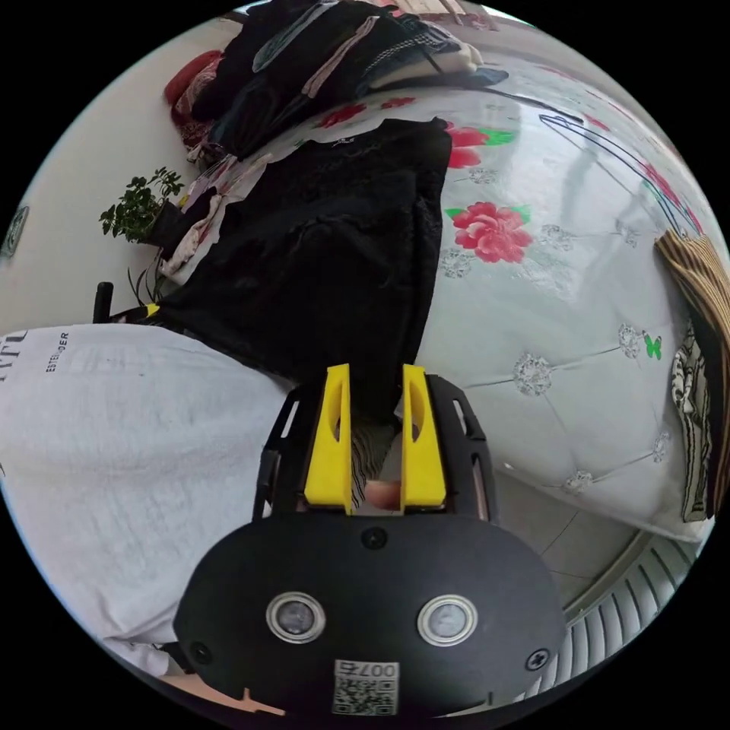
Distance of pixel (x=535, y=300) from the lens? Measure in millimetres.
144

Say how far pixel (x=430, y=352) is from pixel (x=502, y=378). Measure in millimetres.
66

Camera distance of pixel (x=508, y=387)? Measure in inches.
5.9

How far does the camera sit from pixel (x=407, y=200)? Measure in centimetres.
19.6

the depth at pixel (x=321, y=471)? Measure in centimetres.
6.6

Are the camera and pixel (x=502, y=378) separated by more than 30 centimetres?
no

